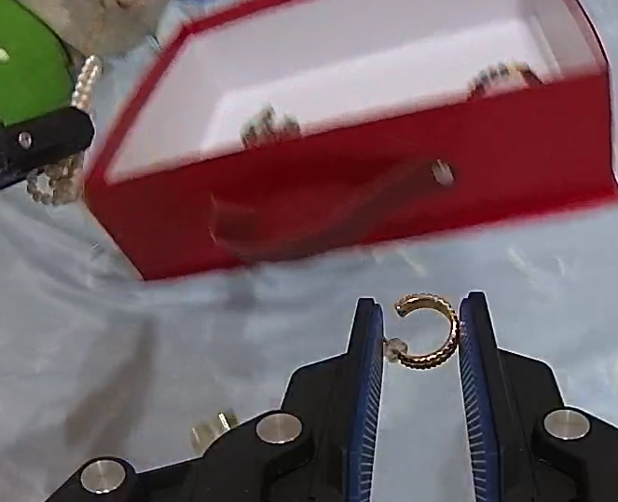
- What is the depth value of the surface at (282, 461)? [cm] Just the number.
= 7.7
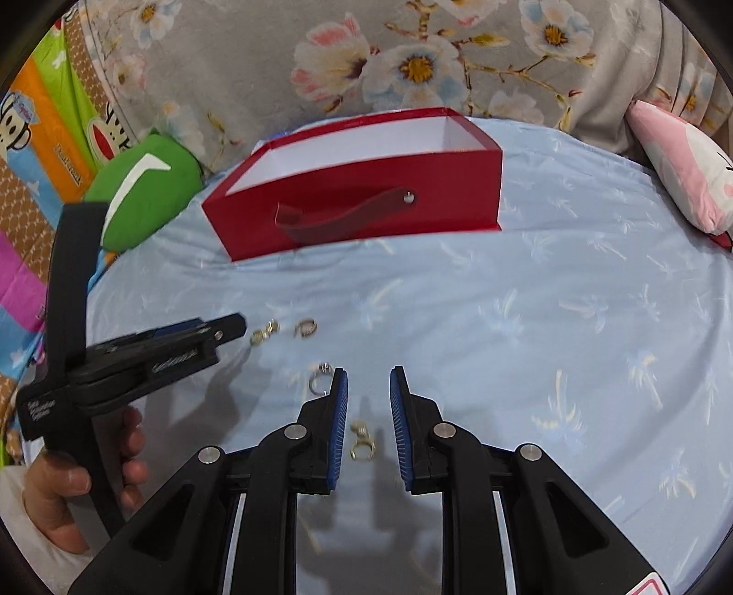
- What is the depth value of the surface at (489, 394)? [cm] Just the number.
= 16.2
